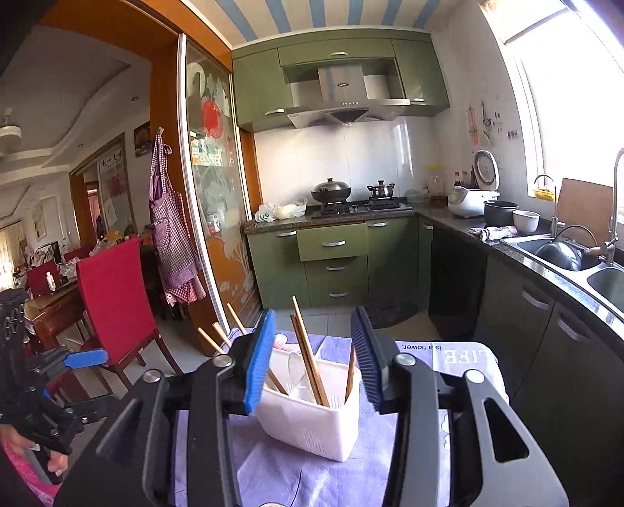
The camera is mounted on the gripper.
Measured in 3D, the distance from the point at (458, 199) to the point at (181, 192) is 154.1 centimetres.
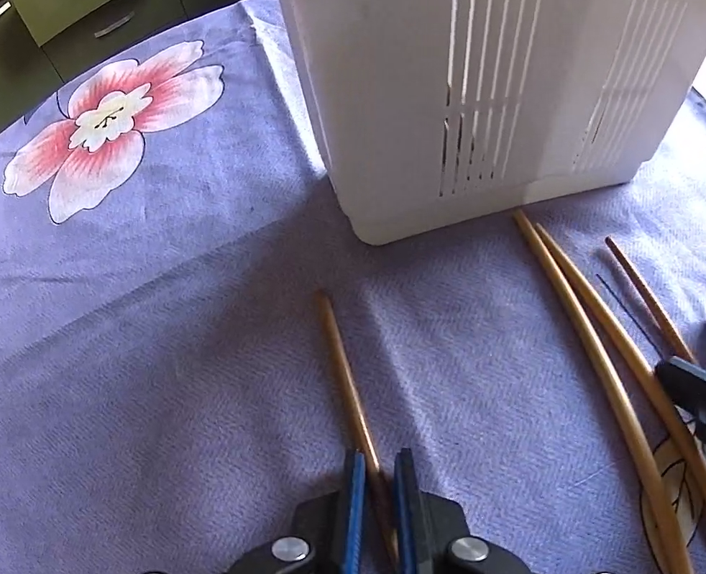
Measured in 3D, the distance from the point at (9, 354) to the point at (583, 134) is 25.2 centimetres.
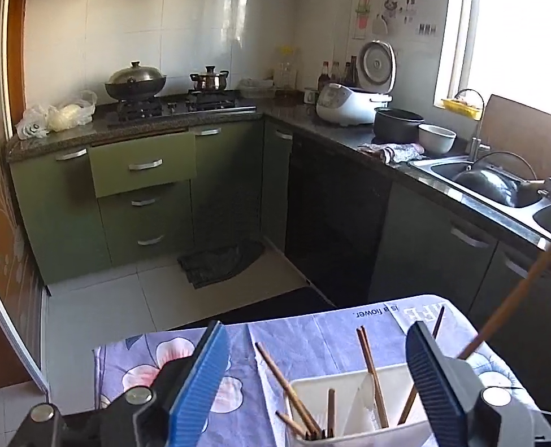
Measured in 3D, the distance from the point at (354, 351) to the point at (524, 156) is 105.2 centimetres.
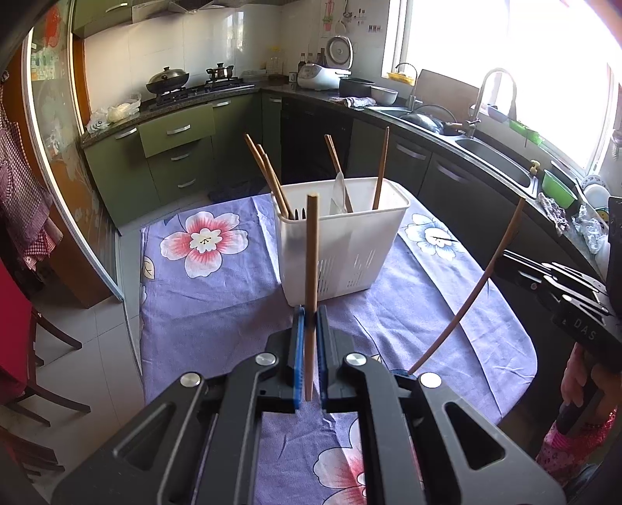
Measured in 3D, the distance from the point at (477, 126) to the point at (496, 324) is 112.2 centimetres.
